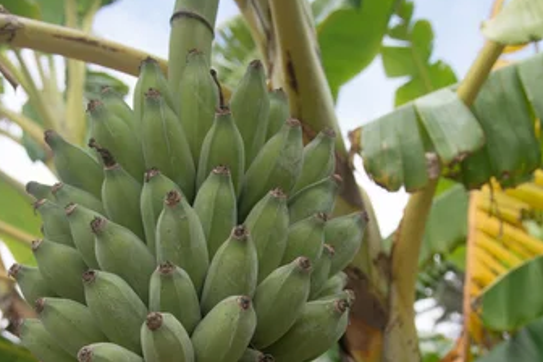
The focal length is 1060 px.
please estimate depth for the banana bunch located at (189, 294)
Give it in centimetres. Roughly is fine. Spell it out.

One hundred one centimetres

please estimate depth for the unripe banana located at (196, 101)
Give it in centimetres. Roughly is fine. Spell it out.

One hundred fourteen centimetres

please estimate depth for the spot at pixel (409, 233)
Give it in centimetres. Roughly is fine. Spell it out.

One hundred sixty-nine centimetres

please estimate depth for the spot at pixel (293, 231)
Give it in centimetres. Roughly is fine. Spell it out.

One hundred eleven centimetres

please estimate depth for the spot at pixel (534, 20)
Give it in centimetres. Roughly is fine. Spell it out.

One hundred forty-three centimetres

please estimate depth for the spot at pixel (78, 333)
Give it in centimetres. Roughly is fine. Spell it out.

One hundred three centimetres

